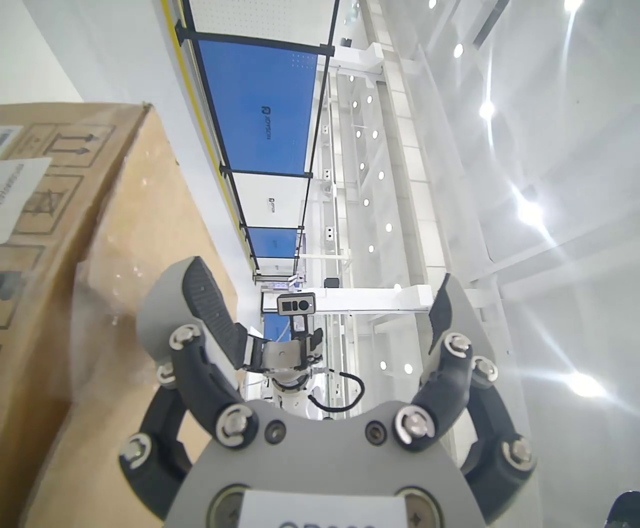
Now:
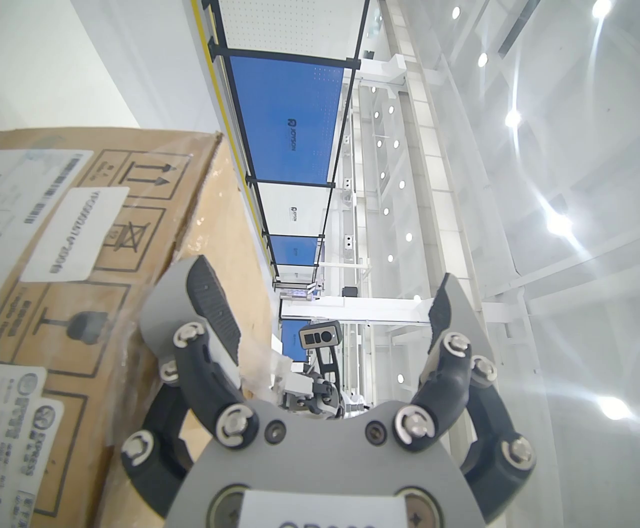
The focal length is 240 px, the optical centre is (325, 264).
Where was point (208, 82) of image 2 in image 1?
[176, 66]
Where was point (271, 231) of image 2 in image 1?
[249, 223]
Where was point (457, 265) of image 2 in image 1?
[434, 254]
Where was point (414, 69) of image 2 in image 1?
[392, 58]
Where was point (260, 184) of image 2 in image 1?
[235, 174]
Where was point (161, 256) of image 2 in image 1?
[75, 219]
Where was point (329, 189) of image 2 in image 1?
[306, 179]
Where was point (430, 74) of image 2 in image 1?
[407, 64]
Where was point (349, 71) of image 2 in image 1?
[323, 57]
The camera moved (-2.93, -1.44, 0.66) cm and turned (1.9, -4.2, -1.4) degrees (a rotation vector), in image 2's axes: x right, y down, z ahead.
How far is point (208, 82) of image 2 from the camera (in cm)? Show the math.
In image 1: (176, 66)
Lens distortion: too large to triangulate
Depth ≈ 181.4 cm
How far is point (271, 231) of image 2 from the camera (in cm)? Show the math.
In image 1: (249, 223)
Lens distortion: small
Without the rotation = (249, 223) rotated by (-1.9, 4.2, 1.4) degrees = (269, 230)
Disparity in x = 269 - 271 = -2 px, too small to triangulate
Depth ≈ 437.7 cm
